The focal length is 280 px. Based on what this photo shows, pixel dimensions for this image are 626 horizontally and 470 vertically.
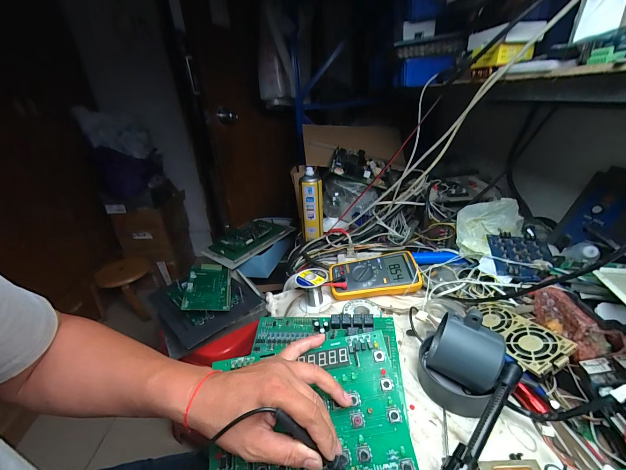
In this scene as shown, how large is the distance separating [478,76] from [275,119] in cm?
88.9

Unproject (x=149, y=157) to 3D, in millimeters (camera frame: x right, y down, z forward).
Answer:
(-873, -411, 1497)

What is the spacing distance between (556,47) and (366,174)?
534mm

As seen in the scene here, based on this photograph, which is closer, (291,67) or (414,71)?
(414,71)

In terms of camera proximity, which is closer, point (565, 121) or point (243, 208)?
point (565, 121)

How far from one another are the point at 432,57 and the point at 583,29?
43.1 cm

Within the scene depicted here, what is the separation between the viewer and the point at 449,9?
22.52 inches

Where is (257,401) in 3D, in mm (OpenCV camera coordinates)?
(-49, 148, 250)

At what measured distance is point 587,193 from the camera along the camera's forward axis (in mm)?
542

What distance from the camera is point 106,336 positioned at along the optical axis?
32.5 centimetres

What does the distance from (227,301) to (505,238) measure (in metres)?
0.675

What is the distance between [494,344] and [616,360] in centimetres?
12.5

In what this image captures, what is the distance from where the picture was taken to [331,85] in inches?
42.03

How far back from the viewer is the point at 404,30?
689mm

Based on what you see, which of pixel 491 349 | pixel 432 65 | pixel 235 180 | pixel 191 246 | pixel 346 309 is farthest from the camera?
pixel 191 246

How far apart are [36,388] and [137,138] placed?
1.501m

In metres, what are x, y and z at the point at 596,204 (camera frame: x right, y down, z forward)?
(0.523, -0.057, 0.518)

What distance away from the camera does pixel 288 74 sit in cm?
113.9

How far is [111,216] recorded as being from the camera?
4.878 ft

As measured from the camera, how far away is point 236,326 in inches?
32.02

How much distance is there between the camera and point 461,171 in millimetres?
942

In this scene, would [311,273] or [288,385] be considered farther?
[311,273]

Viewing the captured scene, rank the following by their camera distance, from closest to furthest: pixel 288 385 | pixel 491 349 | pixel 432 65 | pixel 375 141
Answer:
pixel 288 385 → pixel 491 349 → pixel 432 65 → pixel 375 141
